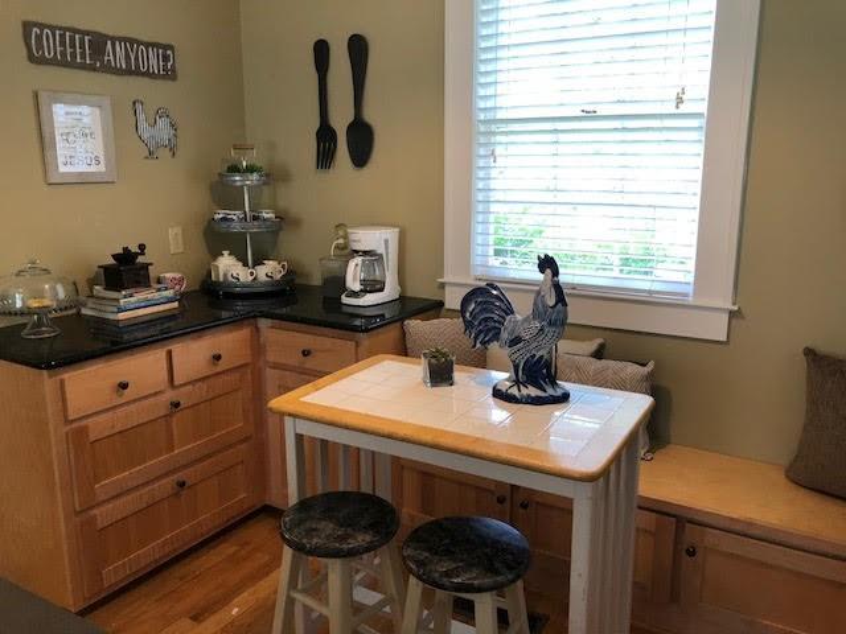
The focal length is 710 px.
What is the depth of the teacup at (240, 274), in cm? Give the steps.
Edge pixels: (227, 270), (256, 276)
Actual size ≈ 12.2 cm
Size in the image = √((256 − 227)² + (276 − 270)²) = 30 px
Depth = focal length × actual size / size in the image = 710 × 12.2 / 30 = 288.7 cm
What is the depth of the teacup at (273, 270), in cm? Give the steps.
Edge pixels: (254, 271), (288, 269)
Actual size ≈ 14.5 cm
Size in the image = √((288 − 254)² + (271 − 269)²) = 34 px
Depth = focal length × actual size / size in the image = 710 × 14.5 / 34 = 302.8 cm
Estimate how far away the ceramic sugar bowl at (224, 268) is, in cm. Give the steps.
Edge pixels: (233, 254), (212, 280)
Actual size ≈ 13.9 cm
Size in the image = √((233 − 212)² + (280 − 254)²) = 33 px
Depth = focal length × actual size / size in the image = 710 × 13.9 / 33 = 299.1 cm
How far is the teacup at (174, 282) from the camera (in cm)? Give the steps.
Edge pixels: (160, 274), (186, 286)
Actual size ≈ 11.9 cm
Size in the image = √((186 − 160)² + (286 − 274)²) = 29 px
Depth = focal length × actual size / size in the image = 710 × 11.9 / 29 = 291.3 cm
